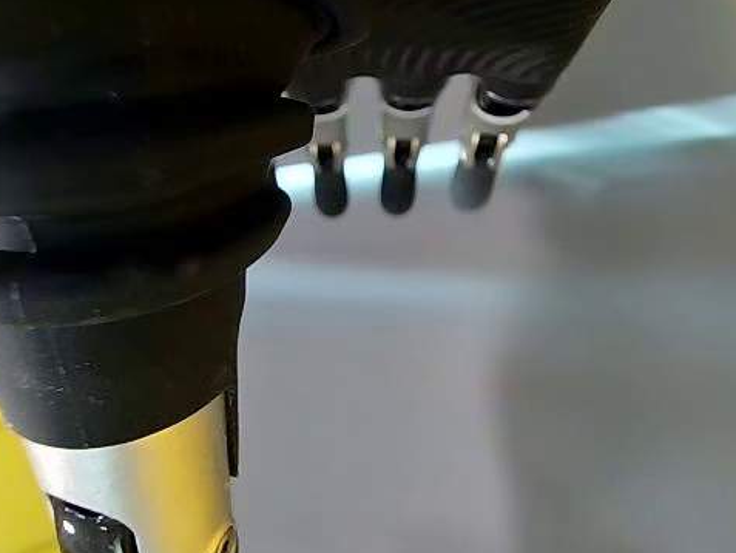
Looking at this photo, what's the depth of pixel (42, 436)? In millimetres, please. No need to be exact. Answer in JSON.
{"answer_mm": 67}
From this vantage point, how far off is pixel (192, 366)? In millimetres, please. No need to be exact. Answer in JSON.
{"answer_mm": 69}
Pixel (192, 544) is how far from the camera? In millimetres, please. No need to be exact. Answer in JSON.
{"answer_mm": 84}
Is pixel (108, 549) at less than 50 millimeters from the camera? Answer in JSON.
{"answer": false}
What's the range from the camera to pixel (449, 16)? In millimetres, please. No need to be exact. Answer in JSON.
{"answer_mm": 79}
Pixel (37, 458) is how far from the camera? In millimetres, please. No need to be exact. Answer in JSON.
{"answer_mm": 71}
Pixel (199, 550): less than 200 millimeters from camera? Answer in JSON.
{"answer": true}
